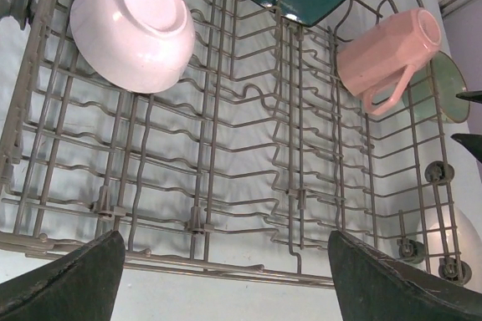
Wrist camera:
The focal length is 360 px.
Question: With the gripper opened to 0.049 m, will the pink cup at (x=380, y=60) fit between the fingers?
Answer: no

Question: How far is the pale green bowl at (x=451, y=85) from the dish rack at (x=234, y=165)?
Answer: ~0.450 m

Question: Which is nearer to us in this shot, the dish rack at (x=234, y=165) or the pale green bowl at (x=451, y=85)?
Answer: the dish rack

